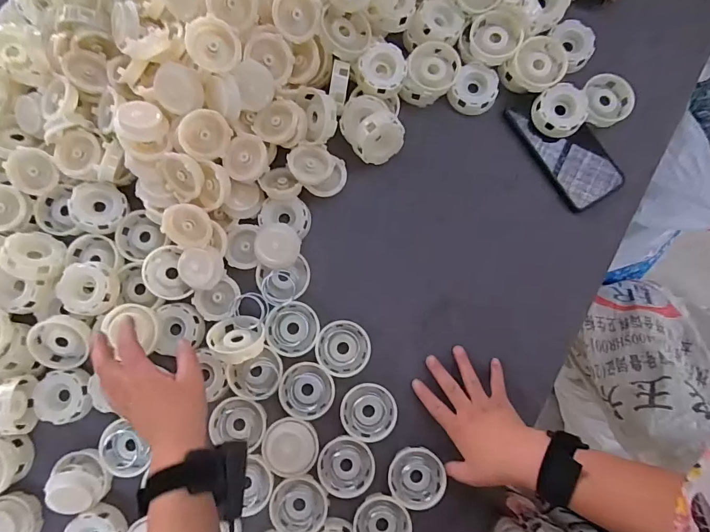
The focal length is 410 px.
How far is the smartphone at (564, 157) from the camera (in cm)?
48.7
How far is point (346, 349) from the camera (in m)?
0.464
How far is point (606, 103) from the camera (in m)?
0.487
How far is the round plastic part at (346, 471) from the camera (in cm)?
45.5
